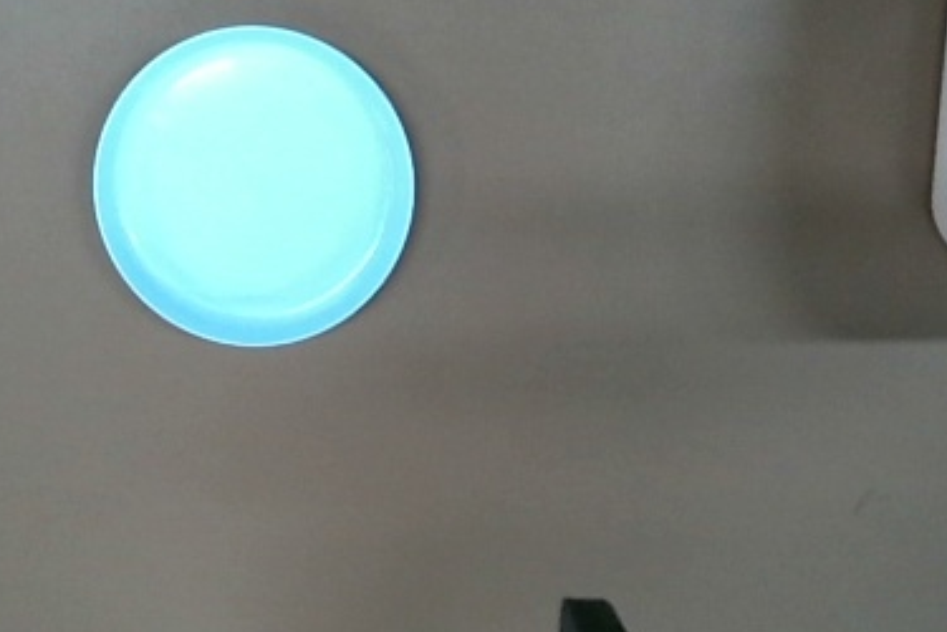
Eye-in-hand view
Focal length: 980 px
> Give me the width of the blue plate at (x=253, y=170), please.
Looks like 0.186 m.
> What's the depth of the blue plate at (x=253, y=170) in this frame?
That's 0.579 m.
